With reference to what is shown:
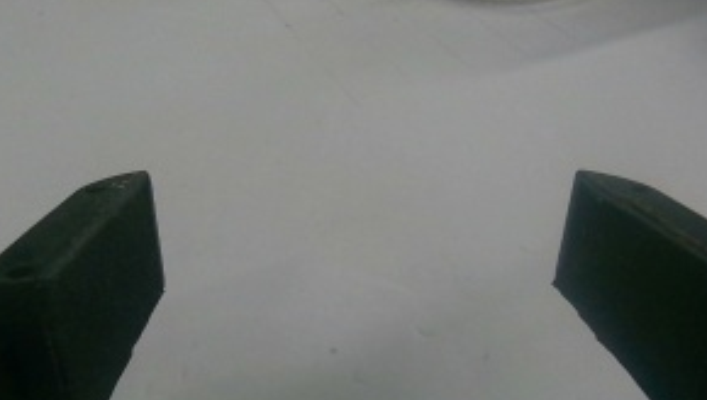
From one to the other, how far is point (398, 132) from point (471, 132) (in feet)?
0.097

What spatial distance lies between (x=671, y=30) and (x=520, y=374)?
0.221 m

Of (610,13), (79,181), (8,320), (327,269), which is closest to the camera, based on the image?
(8,320)

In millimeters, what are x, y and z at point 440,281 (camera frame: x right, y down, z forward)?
(27, 26, 167)

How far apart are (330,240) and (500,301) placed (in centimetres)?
5.8

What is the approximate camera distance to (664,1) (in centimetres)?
30.0

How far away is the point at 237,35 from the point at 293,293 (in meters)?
0.155

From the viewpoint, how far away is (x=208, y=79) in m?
0.238

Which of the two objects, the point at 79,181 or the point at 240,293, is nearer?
the point at 240,293

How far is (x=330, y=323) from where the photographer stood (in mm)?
155

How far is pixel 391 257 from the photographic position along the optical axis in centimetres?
17.3

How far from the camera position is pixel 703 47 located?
269 millimetres

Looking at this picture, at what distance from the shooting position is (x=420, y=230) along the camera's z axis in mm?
181

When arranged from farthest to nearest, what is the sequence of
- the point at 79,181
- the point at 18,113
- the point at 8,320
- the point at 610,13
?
the point at 610,13
the point at 18,113
the point at 79,181
the point at 8,320

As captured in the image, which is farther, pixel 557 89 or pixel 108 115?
pixel 557 89

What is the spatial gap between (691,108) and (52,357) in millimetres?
255

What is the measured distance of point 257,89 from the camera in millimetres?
233

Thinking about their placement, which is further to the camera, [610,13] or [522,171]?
[610,13]

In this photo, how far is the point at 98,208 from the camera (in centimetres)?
8.5

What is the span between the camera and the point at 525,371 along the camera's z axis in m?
0.146

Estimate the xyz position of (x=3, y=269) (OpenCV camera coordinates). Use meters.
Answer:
(-0.047, 0.009, 0.068)

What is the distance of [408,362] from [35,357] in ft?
0.332

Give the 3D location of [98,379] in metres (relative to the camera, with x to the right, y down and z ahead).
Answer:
(-0.039, 0.027, 0.078)
